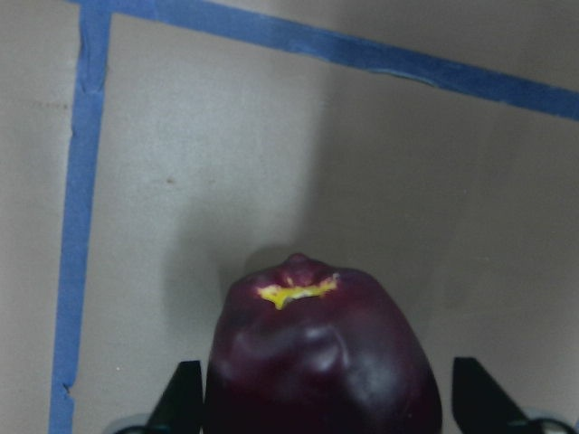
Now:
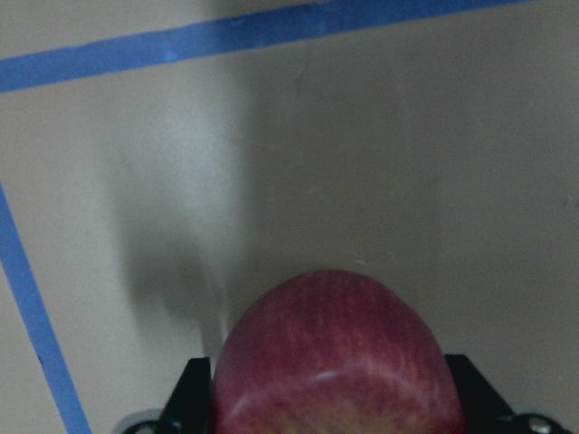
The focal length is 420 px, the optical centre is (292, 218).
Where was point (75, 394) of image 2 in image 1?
out of view
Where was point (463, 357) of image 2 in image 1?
on the gripper
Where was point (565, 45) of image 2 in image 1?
out of view
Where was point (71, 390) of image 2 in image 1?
out of view
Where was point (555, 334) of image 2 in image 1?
out of view
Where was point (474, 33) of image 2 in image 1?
out of view
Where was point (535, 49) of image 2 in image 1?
out of view
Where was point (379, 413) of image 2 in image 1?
out of view
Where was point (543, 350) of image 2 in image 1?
out of view
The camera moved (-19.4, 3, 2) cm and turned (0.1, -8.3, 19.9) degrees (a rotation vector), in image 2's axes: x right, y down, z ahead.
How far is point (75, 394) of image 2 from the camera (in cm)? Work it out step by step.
Same point in image 1: out of view, so can't triangulate
Depth ≈ 16.4 cm
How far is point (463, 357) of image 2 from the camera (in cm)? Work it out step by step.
Same point in image 1: it moves with the camera, so can't triangulate
Depth ≈ 14.1 cm
